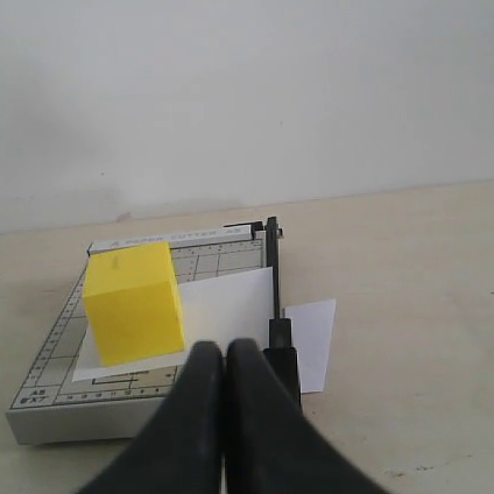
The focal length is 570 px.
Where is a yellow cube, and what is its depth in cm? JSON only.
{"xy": [131, 291], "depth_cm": 38.1}
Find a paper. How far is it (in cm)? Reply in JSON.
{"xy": [312, 320], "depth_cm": 47.3}
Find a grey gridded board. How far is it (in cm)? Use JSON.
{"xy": [56, 408], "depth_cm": 37.7}
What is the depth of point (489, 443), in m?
0.342
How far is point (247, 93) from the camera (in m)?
0.631
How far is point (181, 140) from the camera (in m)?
0.663
